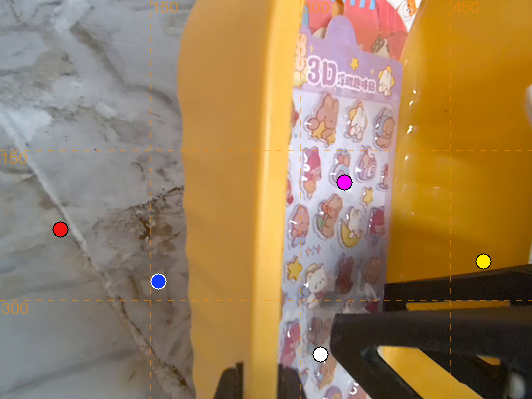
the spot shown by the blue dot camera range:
19 cm
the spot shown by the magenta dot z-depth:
15 cm
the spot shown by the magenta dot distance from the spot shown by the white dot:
7 cm
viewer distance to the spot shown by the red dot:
17 cm
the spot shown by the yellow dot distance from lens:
18 cm
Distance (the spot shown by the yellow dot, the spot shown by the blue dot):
16 cm
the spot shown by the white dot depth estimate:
16 cm
